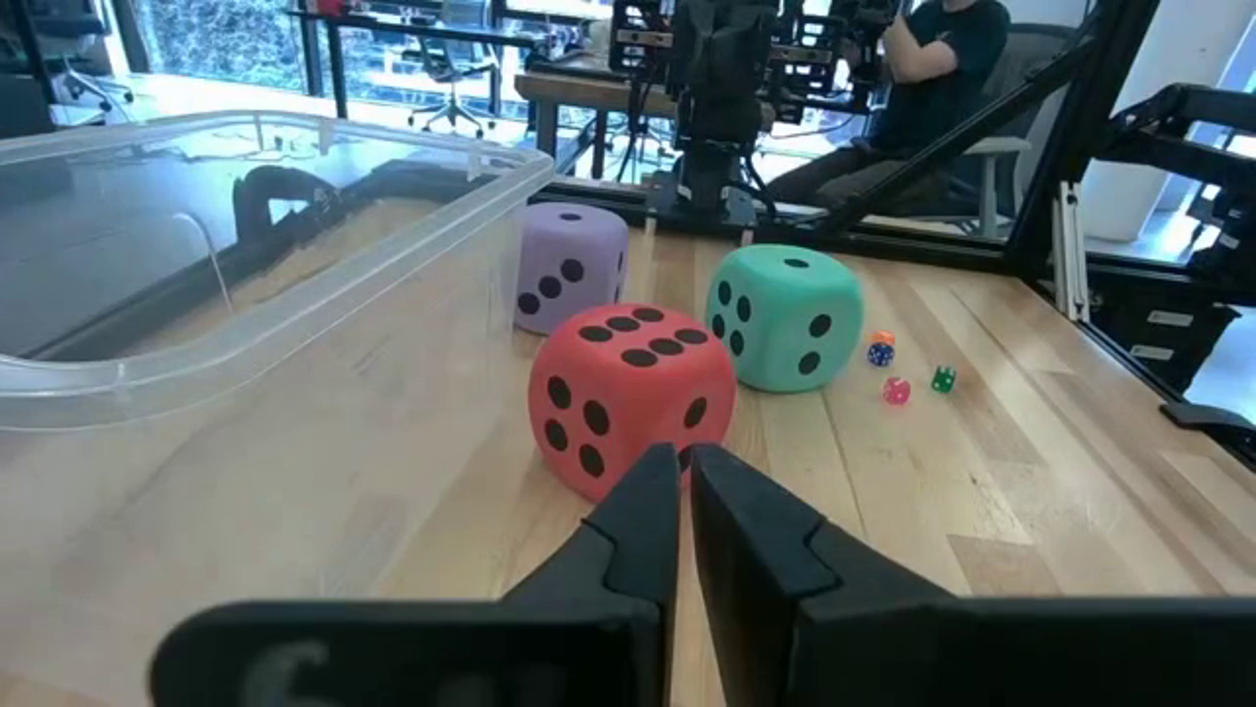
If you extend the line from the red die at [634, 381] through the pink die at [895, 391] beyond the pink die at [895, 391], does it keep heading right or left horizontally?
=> Right
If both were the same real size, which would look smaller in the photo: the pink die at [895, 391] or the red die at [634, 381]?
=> The pink die
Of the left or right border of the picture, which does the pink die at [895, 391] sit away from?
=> Left
